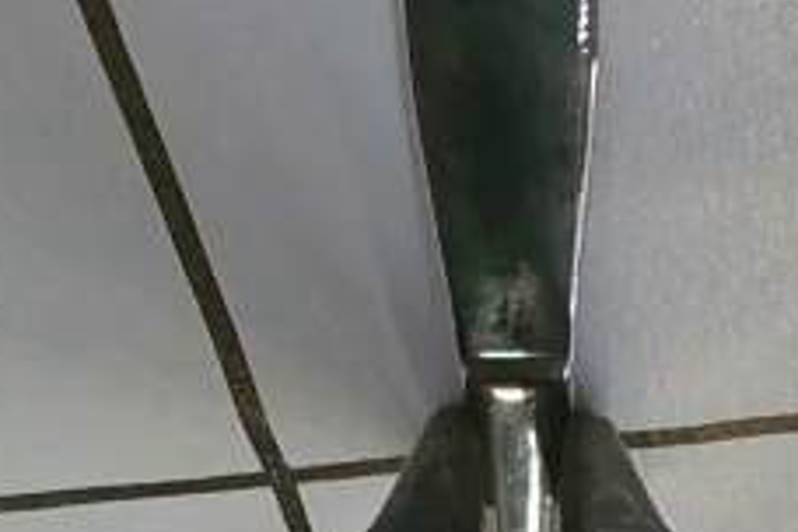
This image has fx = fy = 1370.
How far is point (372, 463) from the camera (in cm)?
15.3
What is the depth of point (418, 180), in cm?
12.8
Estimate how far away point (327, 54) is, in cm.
12.0
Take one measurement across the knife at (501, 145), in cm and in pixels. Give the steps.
True size ≈ 1.4 cm
Edge pixels: (425, 152), (585, 139)
Size in pixels = √((585 − 425)² + (152 − 139)²) = 161 px
